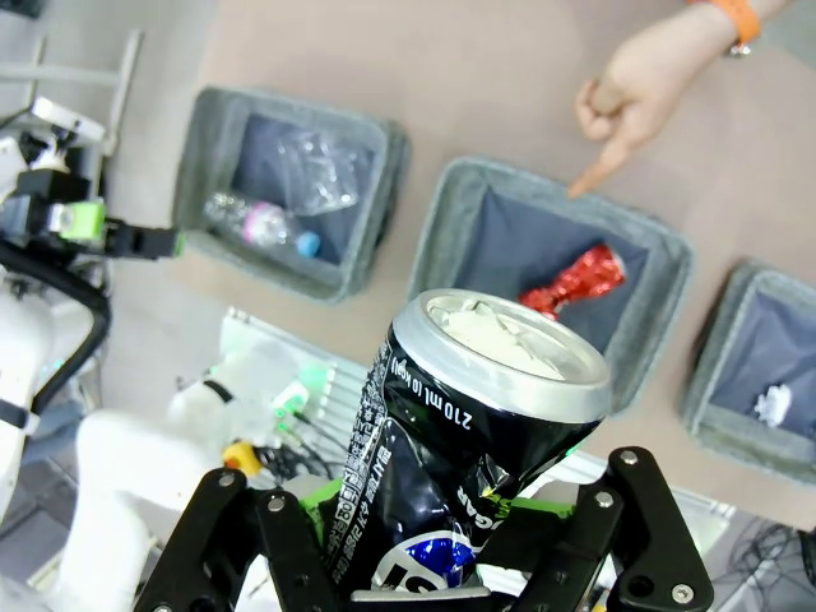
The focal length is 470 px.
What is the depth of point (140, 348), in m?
2.105
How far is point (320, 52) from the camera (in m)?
0.548
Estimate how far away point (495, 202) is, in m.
0.530
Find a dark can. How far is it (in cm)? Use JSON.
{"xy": [472, 408], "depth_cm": 8.7}
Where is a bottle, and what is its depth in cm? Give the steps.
Position in the image: (262, 226)
Edge pixels: (255, 247), (269, 203)
Apparent size = √((269 − 255)² + (247 − 203)²) = 46 px
Real size ≈ 6.0 cm
Distance = focal length × real size ÷ apparent size = 470 × 6.0 ÷ 46 = 61.3 cm
